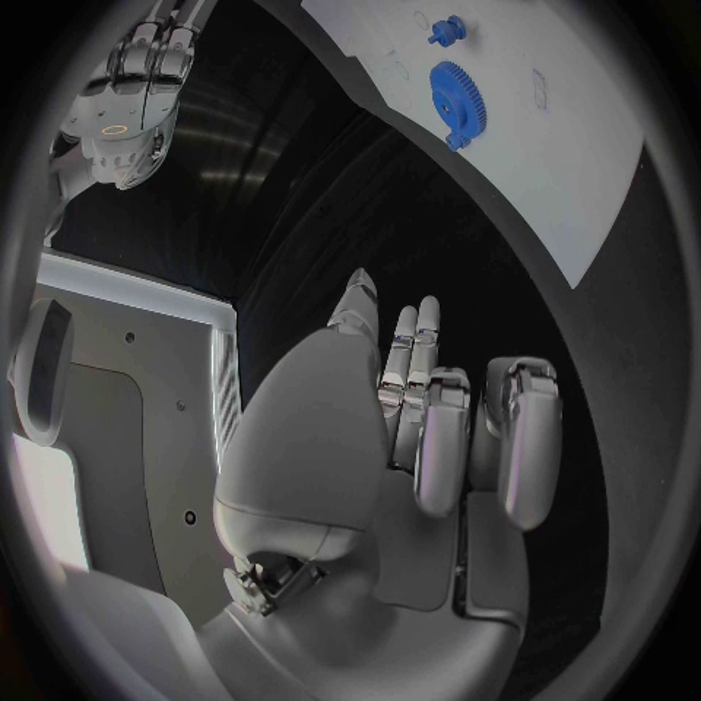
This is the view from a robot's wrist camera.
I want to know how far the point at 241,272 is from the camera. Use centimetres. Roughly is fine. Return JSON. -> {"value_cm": 159}
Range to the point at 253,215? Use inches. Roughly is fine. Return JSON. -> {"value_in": 49}
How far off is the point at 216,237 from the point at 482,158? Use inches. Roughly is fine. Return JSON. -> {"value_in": 70}
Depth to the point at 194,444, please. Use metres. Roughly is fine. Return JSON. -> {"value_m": 1.06}
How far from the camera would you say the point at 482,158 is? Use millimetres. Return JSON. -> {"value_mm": 132}
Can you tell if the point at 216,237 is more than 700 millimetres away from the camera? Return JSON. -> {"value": true}
